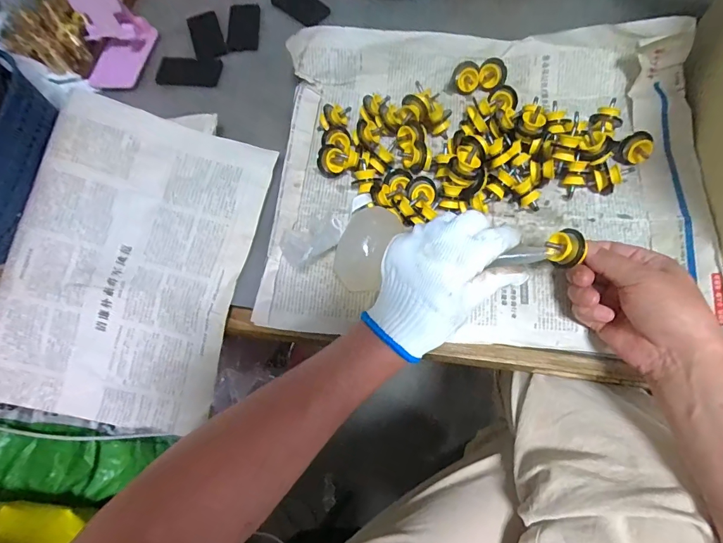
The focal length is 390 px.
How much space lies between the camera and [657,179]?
411 mm

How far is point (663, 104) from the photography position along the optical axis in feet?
1.404

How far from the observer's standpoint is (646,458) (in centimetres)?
29.4

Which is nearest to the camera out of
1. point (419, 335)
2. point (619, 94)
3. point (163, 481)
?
point (163, 481)

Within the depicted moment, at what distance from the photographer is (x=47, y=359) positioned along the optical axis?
0.415 metres

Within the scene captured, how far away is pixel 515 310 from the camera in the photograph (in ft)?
1.246

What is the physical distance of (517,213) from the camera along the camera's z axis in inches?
16.49

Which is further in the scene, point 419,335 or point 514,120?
point 514,120

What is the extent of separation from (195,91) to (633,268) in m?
0.543

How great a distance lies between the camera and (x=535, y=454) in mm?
362

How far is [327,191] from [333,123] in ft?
0.267

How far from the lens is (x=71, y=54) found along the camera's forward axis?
58.3 centimetres

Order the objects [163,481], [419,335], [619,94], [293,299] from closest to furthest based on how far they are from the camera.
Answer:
[163,481], [419,335], [293,299], [619,94]

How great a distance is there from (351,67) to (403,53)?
0.220 feet

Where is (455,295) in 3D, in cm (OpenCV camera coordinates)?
(7.8, 2.1, 31.8)

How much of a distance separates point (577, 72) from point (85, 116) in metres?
0.558

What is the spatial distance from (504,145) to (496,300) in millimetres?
171

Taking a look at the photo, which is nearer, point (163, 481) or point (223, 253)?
point (163, 481)

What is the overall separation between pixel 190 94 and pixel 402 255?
1.264 ft

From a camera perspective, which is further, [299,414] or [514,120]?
[514,120]

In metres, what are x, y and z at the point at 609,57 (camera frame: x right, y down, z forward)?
(0.289, -0.246, 0.457)

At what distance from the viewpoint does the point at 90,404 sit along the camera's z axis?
41.7cm

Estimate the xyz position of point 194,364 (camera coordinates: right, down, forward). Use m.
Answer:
(-0.177, 0.101, 0.428)
